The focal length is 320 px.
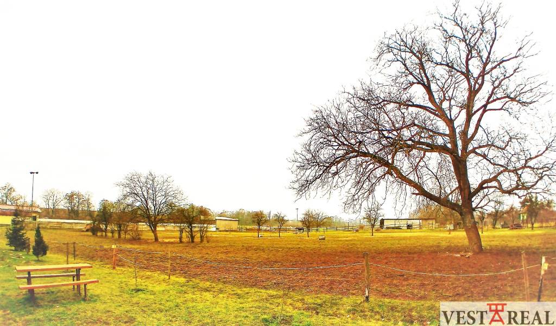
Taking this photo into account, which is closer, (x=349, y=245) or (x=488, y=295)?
(x=488, y=295)

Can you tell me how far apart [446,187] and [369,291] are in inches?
223

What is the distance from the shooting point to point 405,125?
9.92m

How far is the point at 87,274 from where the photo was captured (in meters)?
9.09

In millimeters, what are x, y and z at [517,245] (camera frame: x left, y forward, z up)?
(-8942, 12016, -3069)

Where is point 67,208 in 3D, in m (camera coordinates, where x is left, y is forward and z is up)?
(6.72, 10.28, -1.46)

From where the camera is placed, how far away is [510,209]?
11320 mm

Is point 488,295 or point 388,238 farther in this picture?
point 388,238

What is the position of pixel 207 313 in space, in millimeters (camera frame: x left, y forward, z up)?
(1410, 6457, -3020)

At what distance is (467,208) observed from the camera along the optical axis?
10.8 meters

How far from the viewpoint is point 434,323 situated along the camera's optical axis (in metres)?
5.79

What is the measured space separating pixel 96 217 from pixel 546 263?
491 inches

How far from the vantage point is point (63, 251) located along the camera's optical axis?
34.8ft

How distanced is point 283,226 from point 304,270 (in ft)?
37.7

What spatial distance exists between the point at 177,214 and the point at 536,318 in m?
10.1

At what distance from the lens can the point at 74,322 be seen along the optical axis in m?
5.91

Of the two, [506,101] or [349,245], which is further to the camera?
[349,245]

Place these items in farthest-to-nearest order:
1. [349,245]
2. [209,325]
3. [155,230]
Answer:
[349,245], [155,230], [209,325]

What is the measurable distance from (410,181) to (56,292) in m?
10.2

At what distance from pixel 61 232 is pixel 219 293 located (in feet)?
21.1

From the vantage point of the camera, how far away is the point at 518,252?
35.0 feet

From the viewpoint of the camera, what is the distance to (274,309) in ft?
21.8

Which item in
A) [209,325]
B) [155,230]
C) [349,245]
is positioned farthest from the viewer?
[349,245]
